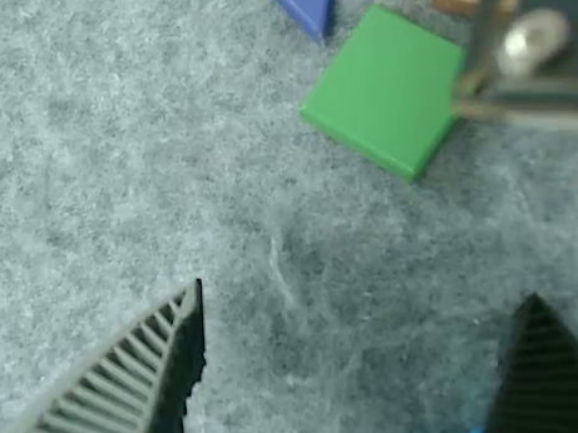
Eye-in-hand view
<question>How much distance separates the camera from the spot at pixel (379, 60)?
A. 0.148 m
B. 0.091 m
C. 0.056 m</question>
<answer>A</answer>
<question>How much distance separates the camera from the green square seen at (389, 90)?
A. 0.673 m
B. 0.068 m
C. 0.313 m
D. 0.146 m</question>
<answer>D</answer>
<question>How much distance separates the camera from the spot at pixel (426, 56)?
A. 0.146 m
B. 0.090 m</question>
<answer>A</answer>
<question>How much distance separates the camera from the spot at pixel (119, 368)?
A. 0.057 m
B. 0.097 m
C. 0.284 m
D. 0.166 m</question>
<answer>B</answer>
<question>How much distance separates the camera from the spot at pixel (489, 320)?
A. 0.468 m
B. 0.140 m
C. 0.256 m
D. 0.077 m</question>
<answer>B</answer>
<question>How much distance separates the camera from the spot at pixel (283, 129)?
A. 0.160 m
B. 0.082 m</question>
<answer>A</answer>
